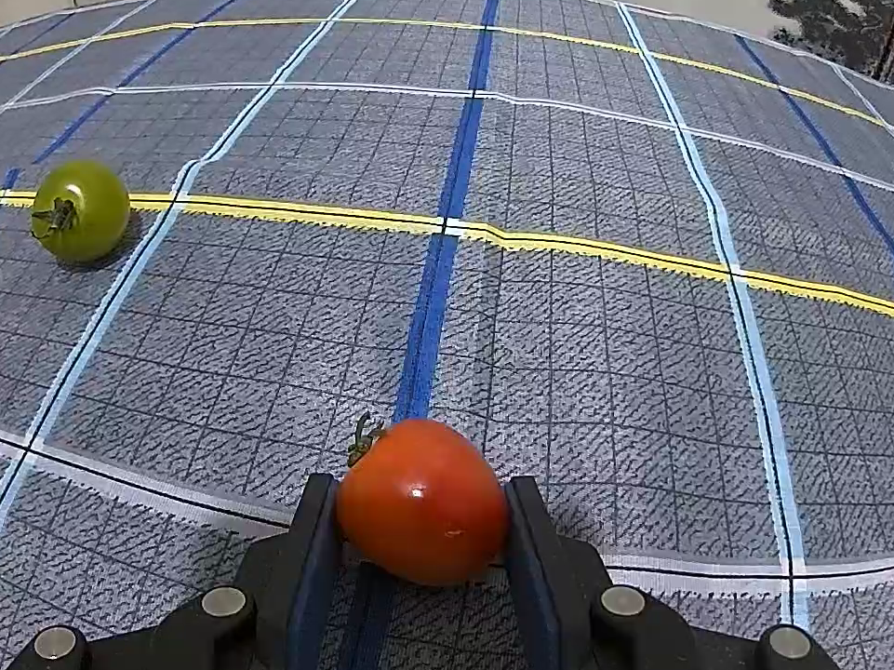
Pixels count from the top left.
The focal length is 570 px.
Which is farther away in this picture, the red tomato at (423, 503) or the green tomato at (81, 210)?
=> The green tomato
i wonder if the red tomato at (423, 503) is wider than 3 inches
Reply YES or NO.
=> NO
What's the camera's distance to the plaid tablecloth at (609, 294)? Round it.
=> 7 inches
